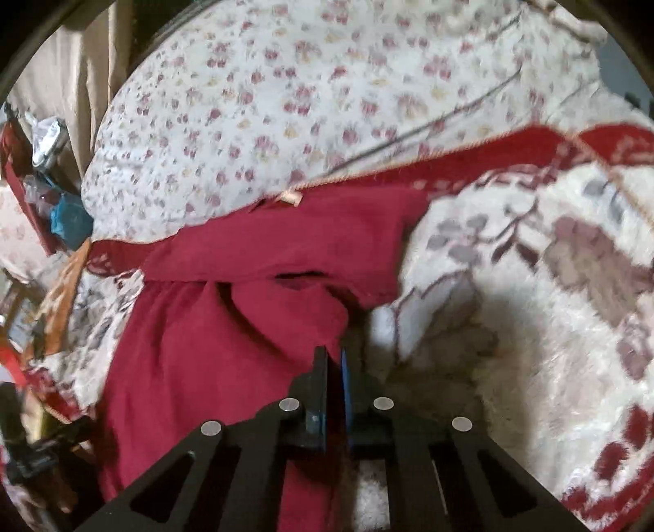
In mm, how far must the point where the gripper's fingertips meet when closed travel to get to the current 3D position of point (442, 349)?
73

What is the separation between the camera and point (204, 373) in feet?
0.529

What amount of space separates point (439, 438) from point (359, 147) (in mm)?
404

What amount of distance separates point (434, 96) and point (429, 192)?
0.193m

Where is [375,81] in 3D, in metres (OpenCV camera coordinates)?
(0.080, -0.350, 0.313)

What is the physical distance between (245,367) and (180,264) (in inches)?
7.23

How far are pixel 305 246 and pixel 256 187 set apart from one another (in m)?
0.298

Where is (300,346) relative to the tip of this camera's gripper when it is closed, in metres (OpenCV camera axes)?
(-0.018, -0.001, 0.023)

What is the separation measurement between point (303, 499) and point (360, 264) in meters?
0.159

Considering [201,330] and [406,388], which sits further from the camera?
[201,330]

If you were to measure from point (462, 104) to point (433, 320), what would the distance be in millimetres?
372

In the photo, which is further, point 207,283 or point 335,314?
point 207,283

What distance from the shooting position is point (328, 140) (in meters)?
0.363

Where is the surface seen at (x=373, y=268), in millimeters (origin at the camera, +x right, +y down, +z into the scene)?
(33, -15, 182)

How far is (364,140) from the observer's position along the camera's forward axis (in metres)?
0.351

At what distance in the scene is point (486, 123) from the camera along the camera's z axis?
11.19 inches

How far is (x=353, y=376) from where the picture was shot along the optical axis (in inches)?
3.72

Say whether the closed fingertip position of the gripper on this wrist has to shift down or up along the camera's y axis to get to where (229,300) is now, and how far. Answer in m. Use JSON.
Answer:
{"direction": "up", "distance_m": 0.026}

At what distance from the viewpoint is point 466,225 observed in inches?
8.42

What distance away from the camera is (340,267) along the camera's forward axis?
183 millimetres

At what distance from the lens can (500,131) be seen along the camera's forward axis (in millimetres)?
281

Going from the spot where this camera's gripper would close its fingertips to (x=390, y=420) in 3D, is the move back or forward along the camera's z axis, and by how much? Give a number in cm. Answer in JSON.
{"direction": "back", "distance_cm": 5.9}

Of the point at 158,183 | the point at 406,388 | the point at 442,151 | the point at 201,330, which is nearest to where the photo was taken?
the point at 406,388

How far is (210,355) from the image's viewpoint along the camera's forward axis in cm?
16.9

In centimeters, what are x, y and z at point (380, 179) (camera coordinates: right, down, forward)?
(8.0, -16.6, 35.3)

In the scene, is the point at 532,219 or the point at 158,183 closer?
the point at 532,219

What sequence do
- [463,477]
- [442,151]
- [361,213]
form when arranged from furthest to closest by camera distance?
[442,151], [361,213], [463,477]
